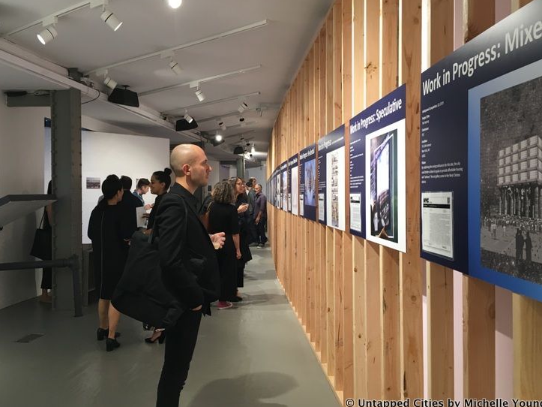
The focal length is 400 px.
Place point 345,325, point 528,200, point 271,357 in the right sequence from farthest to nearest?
1. point 271,357
2. point 345,325
3. point 528,200

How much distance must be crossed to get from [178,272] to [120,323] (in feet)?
10.5

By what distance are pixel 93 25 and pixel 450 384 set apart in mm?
4268

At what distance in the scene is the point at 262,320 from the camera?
5021 mm

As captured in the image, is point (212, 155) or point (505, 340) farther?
point (212, 155)

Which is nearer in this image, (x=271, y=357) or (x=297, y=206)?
(x=271, y=357)

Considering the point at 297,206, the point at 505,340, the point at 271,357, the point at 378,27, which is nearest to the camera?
the point at 505,340

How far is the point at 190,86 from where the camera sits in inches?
232

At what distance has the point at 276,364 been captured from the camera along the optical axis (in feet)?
12.1

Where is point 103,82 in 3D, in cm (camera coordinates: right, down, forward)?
(-262, -187, 608)

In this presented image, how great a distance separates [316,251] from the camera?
3898 millimetres

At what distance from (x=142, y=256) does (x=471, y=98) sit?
194cm

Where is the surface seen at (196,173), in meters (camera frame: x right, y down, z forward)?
(-0.48, -0.19, 2.51)

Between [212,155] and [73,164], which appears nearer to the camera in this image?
[73,164]

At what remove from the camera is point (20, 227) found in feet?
19.2

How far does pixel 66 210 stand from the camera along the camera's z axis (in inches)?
216

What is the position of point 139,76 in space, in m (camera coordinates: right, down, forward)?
(-1.90, -1.84, 5.65)

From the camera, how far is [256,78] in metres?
5.89

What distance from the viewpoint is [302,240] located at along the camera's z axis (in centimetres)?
467

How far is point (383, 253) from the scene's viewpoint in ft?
7.19

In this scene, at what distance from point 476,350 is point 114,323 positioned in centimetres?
352

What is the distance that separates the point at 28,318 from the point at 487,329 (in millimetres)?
5464

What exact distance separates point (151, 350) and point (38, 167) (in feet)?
12.8
